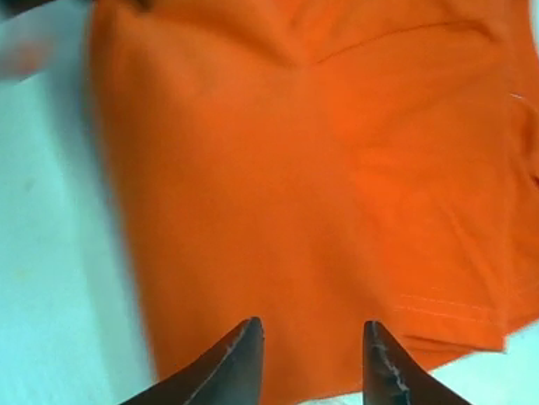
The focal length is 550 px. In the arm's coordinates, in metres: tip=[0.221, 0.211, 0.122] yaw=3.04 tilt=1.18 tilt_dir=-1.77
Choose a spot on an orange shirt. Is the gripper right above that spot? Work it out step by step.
Orange shirt: pixel (333, 166)
Spot straight below the gripper: (280, 360)
Offset right in the image ≈ 0.019 m
Offset up in the image ≈ 0.079 m
Image right, in the arm's axes = (cos(yaw), sin(yaw)) = (cos(3.04), sin(3.04)) = (-0.995, 0.101)
Image up, in the arm's axes = (-sin(yaw), cos(yaw)) = (-0.101, -0.995)
Move = offset right × image right + offset up × image up = 0.019 × (-0.995, 0.101) + 0.079 × (-0.101, -0.995) = (-0.027, -0.077) m
Target = tip + move = (0.221, 0.211) + (-0.027, -0.077) = (0.194, 0.134) m
Length of the move = √((-0.027)² + (-0.077)²) = 0.082 m
Lined up (within 0.02 m)? 0.082 ≥ 0.02, so no
